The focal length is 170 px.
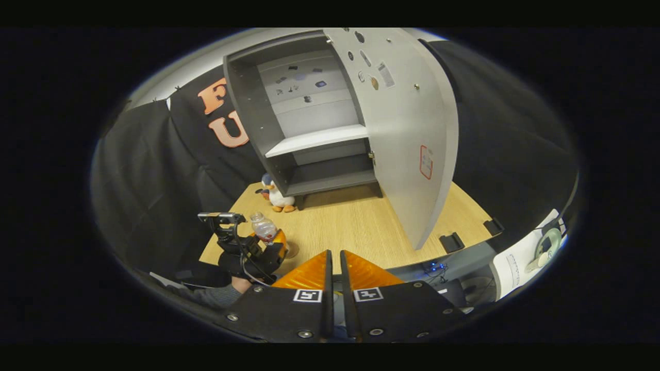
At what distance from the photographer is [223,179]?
1.06 m

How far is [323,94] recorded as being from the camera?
0.70 metres

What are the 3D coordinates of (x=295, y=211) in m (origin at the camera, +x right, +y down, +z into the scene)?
(-0.175, 0.122, 0.781)

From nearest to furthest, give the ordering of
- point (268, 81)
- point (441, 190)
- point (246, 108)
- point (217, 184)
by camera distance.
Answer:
point (441, 190) < point (246, 108) < point (268, 81) < point (217, 184)

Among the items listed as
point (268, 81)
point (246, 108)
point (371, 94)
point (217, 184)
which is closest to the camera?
point (371, 94)

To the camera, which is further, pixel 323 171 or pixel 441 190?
pixel 323 171

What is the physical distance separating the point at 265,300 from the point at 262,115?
74.3 centimetres

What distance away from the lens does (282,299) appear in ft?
0.21

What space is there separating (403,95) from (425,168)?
0.366 ft

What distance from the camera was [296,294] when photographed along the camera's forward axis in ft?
0.23

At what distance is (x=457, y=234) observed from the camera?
42.2 cm

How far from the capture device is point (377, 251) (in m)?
0.49

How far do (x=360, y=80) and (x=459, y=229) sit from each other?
61.4 centimetres

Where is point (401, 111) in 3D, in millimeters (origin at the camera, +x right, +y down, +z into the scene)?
(99, -126, 191)

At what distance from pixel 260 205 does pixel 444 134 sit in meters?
0.96

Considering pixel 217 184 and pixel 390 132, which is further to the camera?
pixel 217 184

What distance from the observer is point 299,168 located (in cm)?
92.2

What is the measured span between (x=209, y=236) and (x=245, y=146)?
3.238 ft

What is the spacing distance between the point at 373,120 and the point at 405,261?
18.31 inches

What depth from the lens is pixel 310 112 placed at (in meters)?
0.76

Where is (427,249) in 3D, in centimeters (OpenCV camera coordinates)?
(31.1, 21.7, 42.7)

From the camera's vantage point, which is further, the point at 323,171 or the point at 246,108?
the point at 323,171

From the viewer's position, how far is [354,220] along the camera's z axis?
0.64 metres
